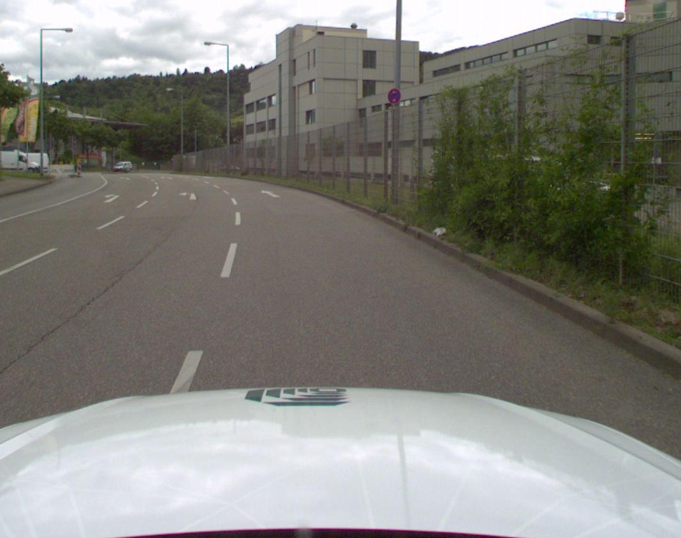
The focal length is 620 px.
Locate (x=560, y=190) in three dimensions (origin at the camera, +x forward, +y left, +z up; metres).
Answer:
(7.09, -2.42, 0.88)

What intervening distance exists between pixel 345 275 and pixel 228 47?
47.4m

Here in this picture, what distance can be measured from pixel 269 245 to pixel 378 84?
215 ft

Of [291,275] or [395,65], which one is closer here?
[291,275]

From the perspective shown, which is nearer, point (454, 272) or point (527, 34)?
point (454, 272)

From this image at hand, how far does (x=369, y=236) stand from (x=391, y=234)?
454 millimetres

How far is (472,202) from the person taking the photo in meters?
9.73

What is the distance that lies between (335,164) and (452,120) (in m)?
12.7

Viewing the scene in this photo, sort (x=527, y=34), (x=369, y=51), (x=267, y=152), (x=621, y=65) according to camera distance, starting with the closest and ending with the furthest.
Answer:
(x=621, y=65)
(x=267, y=152)
(x=527, y=34)
(x=369, y=51)

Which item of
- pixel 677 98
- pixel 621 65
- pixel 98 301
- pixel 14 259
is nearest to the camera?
pixel 677 98

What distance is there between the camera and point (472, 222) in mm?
10015

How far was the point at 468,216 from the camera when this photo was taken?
390 inches

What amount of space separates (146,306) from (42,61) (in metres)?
44.7

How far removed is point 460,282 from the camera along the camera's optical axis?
7.67 metres

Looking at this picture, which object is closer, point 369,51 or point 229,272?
point 229,272

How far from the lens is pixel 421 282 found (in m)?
7.68

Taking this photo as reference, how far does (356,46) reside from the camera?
70.5 meters

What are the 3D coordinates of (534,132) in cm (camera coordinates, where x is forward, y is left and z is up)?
(795, -244, 173)

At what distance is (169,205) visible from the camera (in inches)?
797

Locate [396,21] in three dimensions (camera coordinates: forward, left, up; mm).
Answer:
(15670, -1484, 6437)

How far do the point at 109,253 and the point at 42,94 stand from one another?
40.2 meters

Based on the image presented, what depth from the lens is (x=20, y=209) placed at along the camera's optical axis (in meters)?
20.3

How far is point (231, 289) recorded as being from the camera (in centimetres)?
724
